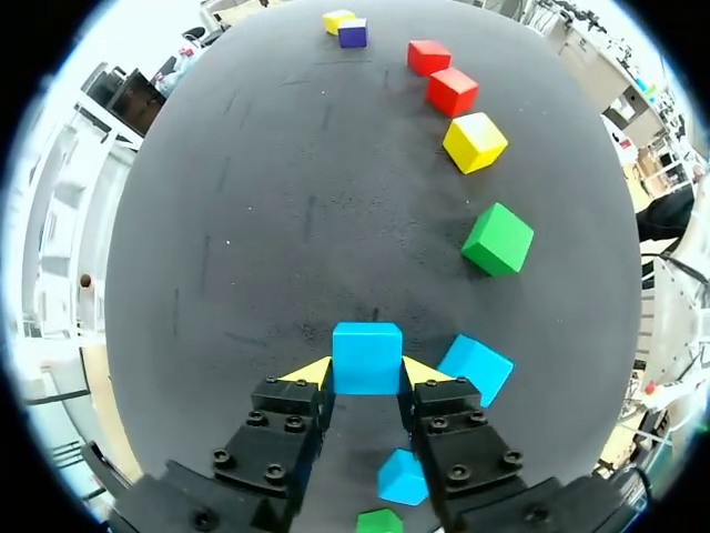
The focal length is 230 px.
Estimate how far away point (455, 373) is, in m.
0.111
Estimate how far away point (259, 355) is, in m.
0.143
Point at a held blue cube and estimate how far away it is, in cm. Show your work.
Location: (365, 356)
Opposite edges: (332, 359), (401, 359)
Size in the image = 401 − 332 = 69 px
Actual size ≈ 3.0 cm
Depth = focal length × actual size ÷ size in the image = 230 × 3.0 ÷ 69 = 10.0 cm
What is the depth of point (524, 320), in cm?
13.6
